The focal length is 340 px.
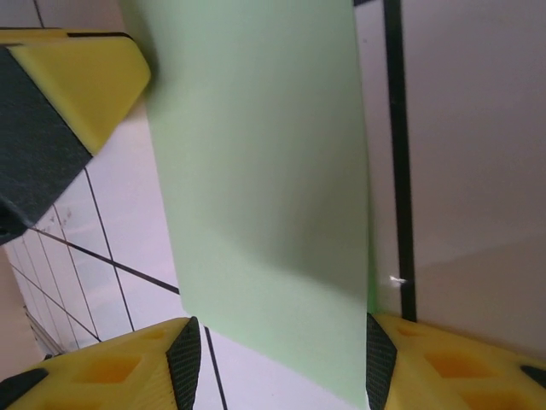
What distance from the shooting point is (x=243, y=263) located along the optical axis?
0.416 feet

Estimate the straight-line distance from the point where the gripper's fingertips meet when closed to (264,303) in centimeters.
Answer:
3.3

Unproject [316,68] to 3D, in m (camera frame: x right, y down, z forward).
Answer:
(0.011, -0.034, 0.083)

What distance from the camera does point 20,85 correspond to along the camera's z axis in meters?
0.09

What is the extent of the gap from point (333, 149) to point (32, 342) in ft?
2.71

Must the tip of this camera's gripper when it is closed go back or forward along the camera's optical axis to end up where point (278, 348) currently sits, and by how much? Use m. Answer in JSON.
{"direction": "forward", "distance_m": 0.035}

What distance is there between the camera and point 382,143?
7.8 cm

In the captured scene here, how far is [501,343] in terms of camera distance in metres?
0.07

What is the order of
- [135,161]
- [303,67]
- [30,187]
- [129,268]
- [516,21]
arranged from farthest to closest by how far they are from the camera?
[129,268] → [135,161] → [30,187] → [303,67] → [516,21]

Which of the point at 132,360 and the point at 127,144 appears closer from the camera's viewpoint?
the point at 132,360

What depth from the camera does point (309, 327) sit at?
0.11 metres

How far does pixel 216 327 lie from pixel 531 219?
0.430ft

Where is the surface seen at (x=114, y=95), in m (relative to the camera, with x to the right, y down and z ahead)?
(-0.053, -0.038, 0.112)

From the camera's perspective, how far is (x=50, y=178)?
0.11 metres

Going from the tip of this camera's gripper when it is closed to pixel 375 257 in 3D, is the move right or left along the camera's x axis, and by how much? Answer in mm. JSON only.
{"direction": "right", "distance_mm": 25}

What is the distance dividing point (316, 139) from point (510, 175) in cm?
4.4

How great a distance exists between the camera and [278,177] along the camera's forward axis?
0.10 m

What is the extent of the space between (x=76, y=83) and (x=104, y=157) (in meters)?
0.09

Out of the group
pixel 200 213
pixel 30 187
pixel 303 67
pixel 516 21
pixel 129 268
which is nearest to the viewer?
pixel 516 21

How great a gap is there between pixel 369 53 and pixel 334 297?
67 mm

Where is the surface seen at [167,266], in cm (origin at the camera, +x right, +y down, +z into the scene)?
(-5.4, 3.0, 17.2)

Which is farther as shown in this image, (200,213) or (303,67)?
(200,213)

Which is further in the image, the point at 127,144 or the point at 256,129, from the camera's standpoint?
the point at 127,144

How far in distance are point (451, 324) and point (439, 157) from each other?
40mm

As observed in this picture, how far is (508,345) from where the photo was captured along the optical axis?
72 mm

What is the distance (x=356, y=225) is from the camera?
3.51 inches

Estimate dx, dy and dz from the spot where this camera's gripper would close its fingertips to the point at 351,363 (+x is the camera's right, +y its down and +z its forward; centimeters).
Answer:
(2.3, 1.4, 1.1)
